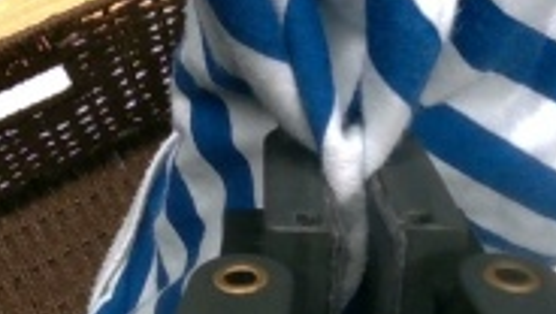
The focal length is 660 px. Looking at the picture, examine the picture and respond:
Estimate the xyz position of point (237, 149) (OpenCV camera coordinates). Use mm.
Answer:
(-7, -1, 113)

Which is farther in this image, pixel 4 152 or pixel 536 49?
pixel 4 152

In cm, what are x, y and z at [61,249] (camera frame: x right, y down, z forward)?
(-12.1, 5.2, 36.8)

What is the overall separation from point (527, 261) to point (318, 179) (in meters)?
0.028

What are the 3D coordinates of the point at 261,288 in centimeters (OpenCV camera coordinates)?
(-0.2, 1.4, 7.0)

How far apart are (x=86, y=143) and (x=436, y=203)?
0.334 meters

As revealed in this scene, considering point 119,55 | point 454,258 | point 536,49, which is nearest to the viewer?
point 454,258

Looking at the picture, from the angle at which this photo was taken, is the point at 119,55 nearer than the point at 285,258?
No

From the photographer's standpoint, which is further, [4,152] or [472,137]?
[4,152]

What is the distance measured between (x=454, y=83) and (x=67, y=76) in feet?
0.989

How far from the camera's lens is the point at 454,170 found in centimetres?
11.7

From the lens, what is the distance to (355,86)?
9.4cm

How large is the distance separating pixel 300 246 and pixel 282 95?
0.077ft

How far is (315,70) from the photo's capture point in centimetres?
9.1

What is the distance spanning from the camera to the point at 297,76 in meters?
0.091

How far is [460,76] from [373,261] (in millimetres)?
34

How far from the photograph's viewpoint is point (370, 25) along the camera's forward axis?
89 mm

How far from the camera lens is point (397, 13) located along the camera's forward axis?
0.086 meters

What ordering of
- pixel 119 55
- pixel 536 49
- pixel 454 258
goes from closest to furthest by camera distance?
pixel 454 258 → pixel 536 49 → pixel 119 55

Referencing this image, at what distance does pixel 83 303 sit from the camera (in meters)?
0.352

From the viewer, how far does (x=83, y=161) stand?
15.63 inches

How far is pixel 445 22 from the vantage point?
89 millimetres

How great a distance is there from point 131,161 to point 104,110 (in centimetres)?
3.9
